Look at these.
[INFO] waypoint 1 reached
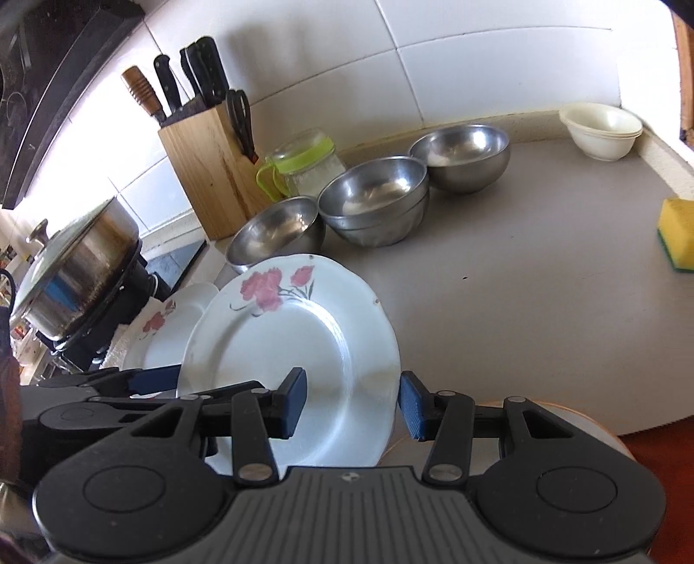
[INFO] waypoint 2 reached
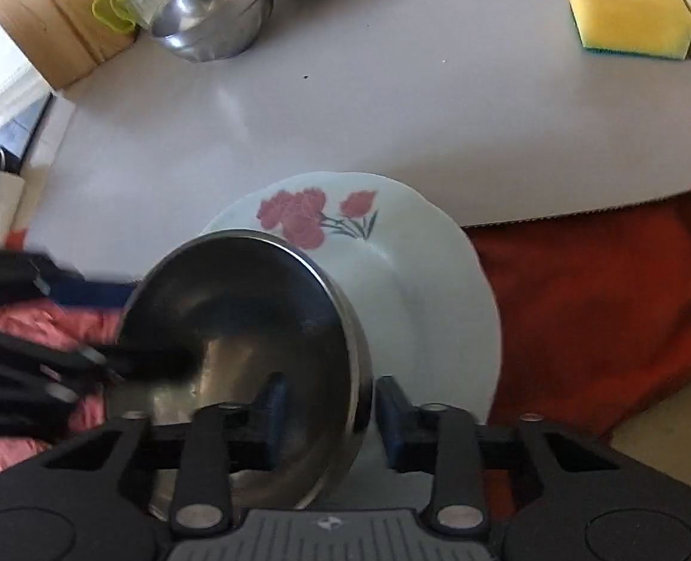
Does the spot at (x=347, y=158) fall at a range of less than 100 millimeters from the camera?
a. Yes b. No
b
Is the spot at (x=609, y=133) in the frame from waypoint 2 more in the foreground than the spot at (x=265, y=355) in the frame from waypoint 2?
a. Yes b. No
b
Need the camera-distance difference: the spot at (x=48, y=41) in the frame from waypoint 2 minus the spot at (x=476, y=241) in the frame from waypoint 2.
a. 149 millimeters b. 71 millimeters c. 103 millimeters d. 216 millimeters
d
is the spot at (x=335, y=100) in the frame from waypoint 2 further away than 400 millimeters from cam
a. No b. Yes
a
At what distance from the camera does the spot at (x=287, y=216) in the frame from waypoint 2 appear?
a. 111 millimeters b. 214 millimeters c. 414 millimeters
b
